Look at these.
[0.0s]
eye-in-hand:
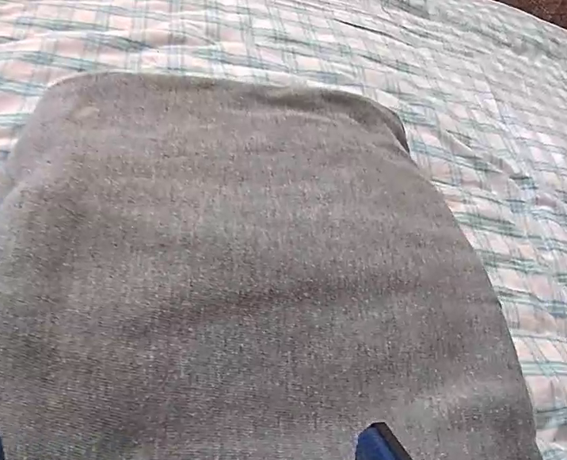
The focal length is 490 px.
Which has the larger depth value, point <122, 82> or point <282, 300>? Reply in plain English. I think point <122, 82>.
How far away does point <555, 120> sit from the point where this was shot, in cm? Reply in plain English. It's 54.2 cm away.
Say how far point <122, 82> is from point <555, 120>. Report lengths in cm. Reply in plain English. That's roughly 52.6 cm.
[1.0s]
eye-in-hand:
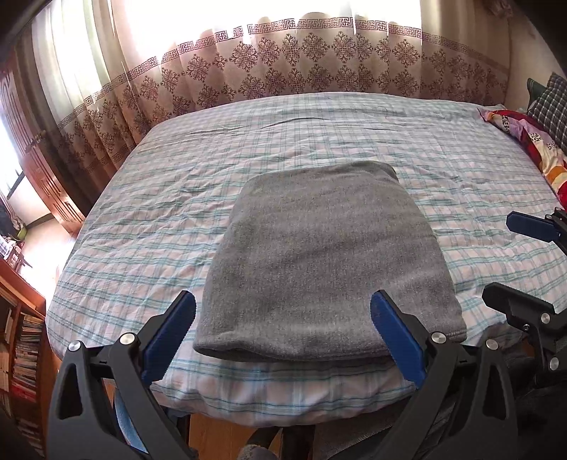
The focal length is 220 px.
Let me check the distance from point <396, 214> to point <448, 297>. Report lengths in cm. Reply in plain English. I'd say 11.5 cm.
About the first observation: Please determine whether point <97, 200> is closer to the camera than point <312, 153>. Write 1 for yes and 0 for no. 1
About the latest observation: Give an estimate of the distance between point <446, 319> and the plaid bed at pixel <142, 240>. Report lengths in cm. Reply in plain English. Somewhere around 43.0 cm.
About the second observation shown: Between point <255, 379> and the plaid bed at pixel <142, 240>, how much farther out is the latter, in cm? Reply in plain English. Something like 16.4 cm.
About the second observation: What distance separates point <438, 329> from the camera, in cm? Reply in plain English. It's roughly 12.4 cm from the lens.
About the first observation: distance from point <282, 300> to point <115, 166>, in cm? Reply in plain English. Best guess: 9.2 cm.
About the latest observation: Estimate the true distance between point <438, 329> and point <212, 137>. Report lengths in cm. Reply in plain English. About 61.7 cm, straight-line.
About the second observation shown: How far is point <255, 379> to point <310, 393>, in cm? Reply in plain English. Roughly 5.0 cm in a straight line.
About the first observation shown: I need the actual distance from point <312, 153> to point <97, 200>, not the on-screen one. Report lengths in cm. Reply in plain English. Roughly 12.3 cm.
